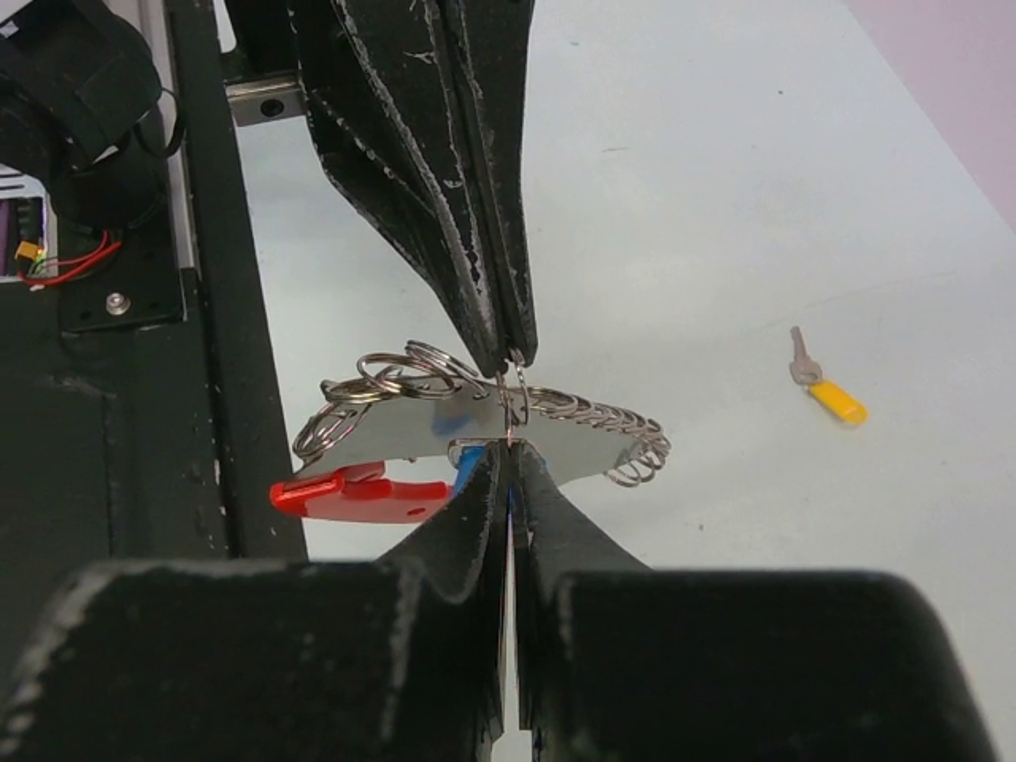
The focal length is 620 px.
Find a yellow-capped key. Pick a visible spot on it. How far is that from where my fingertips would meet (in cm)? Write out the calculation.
Where the fingertips would meet: at (510, 454), depth ≈ 14.9 cm
Yellow-capped key: at (805, 372), depth ≈ 47.9 cm
Ahead = object depth − fingertip depth = 47.9 − 14.9 = 33.0 cm
Right of the fingertips ≈ 22.6 cm
Down from the fingertips ≈ -2.6 cm
Distance = √(ahead² + right² + down²) = √(33.0² + 22.6² + (-2.6)²) = 40.1 cm
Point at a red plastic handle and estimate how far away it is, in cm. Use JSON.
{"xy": [354, 492], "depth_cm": 17.3}
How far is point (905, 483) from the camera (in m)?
0.45
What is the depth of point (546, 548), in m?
0.08
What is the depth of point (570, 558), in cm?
8.0
